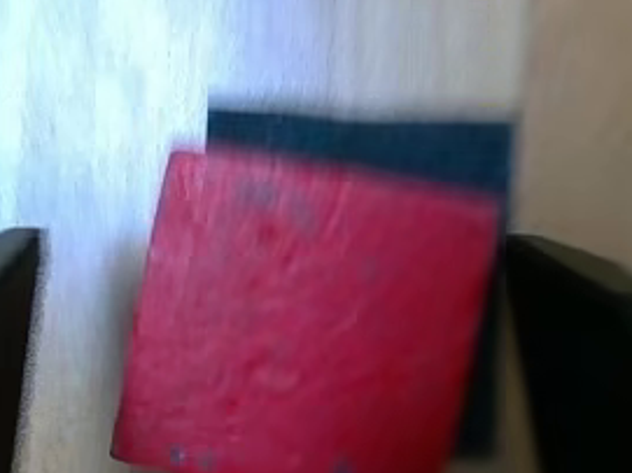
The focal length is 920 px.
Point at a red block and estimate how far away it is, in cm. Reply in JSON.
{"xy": [309, 313], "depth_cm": 12.2}
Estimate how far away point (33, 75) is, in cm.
17.0
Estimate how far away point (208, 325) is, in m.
0.124
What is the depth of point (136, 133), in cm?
16.7
